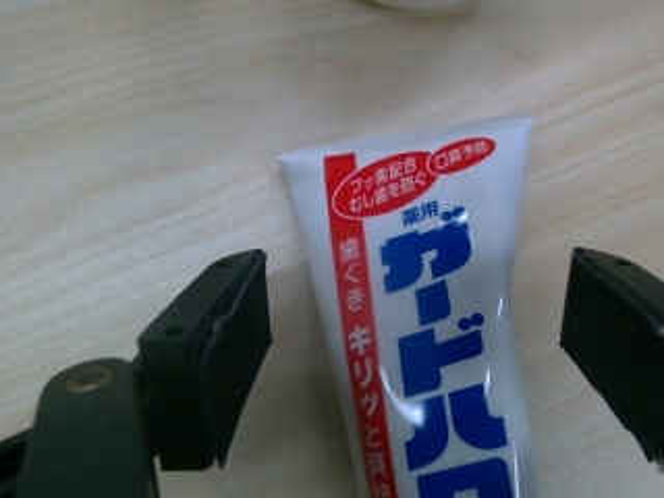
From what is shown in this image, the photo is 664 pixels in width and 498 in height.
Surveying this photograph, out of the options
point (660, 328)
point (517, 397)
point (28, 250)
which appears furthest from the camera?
point (28, 250)

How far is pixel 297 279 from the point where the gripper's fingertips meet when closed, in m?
0.03

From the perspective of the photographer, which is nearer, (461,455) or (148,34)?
(461,455)

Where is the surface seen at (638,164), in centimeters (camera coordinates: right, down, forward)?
(9.4, -2.6, 12.9)

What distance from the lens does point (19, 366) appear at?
117 mm

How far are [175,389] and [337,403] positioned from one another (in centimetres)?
6.2

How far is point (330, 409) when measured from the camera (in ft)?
0.39

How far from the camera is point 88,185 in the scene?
0.398 ft

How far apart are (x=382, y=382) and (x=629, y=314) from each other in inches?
1.83

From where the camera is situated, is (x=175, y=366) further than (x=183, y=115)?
No

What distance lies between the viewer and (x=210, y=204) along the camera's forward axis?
0.12 meters

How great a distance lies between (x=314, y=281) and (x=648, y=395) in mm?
66

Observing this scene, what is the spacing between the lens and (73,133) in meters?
0.12

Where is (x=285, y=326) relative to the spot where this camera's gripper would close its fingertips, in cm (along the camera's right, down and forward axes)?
(-3.2, 1.3, 0.9)

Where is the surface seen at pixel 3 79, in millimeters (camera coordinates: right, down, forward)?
(-83, -43, 122)

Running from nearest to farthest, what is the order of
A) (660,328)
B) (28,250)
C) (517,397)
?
(660,328)
(517,397)
(28,250)

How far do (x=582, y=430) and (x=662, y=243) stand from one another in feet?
0.20

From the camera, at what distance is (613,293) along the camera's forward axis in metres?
0.07

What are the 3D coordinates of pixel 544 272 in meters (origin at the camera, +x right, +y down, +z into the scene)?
(0.062, 0.007, 0.126)

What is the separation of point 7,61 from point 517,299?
15.0 cm

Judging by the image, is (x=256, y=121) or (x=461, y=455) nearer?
(x=461, y=455)

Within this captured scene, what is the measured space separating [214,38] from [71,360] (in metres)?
0.09

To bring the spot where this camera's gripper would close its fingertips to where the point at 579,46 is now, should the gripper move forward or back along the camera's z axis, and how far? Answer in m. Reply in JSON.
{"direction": "forward", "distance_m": 0.019}

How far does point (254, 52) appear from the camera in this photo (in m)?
0.13

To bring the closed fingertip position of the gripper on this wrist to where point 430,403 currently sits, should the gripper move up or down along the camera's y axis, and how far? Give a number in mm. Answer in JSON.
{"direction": "down", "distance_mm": 23}

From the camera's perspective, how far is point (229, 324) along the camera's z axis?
77 mm

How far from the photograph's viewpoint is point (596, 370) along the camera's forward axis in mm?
81
